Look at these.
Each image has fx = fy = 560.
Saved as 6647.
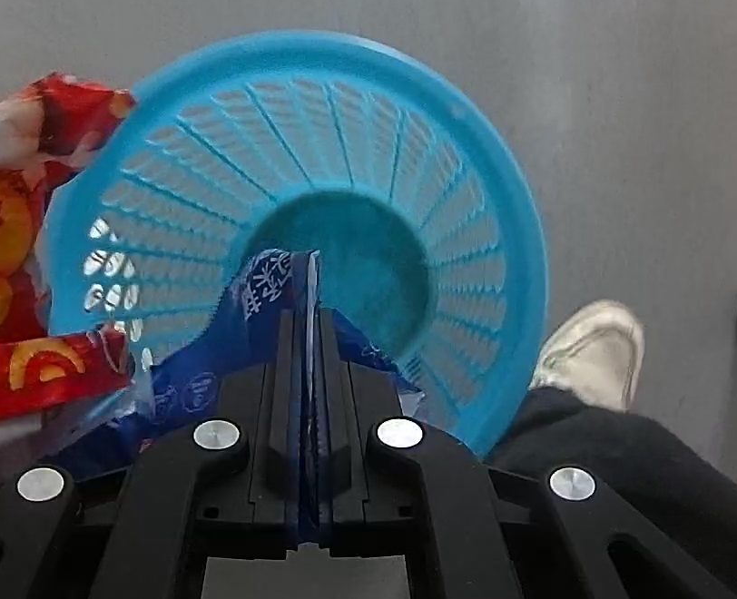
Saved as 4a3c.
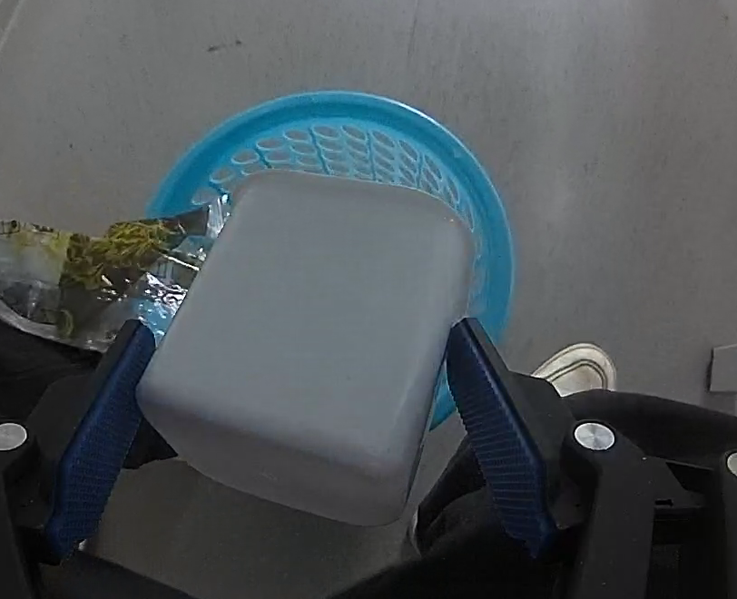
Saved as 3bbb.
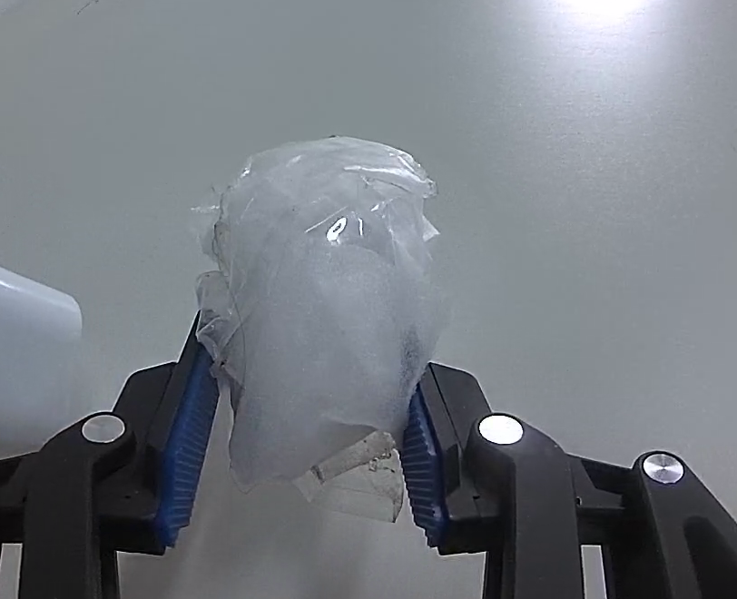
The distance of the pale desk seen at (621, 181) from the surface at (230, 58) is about 284 millimetres.
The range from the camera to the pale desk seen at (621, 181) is 224 millimetres.
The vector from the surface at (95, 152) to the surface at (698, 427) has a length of 355 millimetres.
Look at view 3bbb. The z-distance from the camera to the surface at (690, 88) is 254 millimetres.
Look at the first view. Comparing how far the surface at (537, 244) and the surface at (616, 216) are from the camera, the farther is the surface at (616, 216).
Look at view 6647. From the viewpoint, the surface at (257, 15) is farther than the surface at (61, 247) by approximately 228 millimetres.
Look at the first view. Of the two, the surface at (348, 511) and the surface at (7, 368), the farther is the surface at (7, 368).
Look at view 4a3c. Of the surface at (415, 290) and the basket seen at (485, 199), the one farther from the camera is the basket seen at (485, 199).
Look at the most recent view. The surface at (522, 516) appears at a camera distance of 71 millimetres.
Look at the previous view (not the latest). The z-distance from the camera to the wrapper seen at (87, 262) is 198 millimetres.
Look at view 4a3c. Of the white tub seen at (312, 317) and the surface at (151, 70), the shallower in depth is the white tub seen at (312, 317).
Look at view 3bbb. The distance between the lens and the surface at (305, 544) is 157 millimetres.
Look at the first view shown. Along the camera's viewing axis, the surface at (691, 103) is 479 millimetres out.
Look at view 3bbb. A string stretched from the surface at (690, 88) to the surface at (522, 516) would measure 278 millimetres.
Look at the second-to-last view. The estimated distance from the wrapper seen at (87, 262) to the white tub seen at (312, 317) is 134 millimetres.
